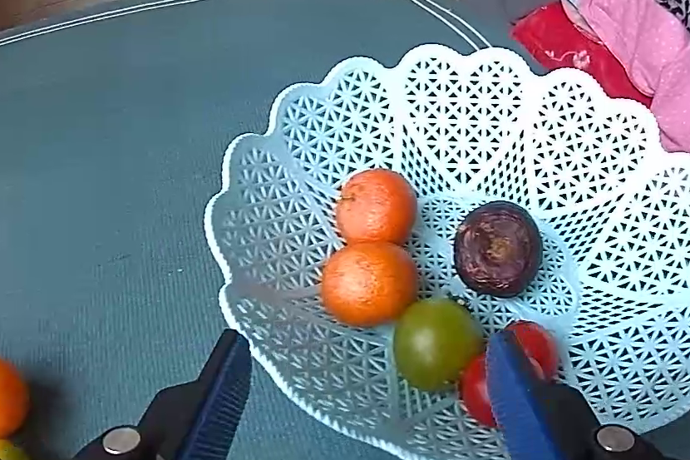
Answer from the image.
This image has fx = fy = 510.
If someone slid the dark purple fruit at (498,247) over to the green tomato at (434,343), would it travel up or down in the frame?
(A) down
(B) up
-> A
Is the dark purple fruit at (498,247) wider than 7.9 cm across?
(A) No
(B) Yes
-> A
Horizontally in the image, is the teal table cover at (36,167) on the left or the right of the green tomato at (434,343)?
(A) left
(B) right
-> A
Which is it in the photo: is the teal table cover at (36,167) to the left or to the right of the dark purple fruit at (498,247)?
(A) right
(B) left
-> B
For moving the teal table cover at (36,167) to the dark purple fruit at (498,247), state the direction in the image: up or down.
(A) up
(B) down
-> B
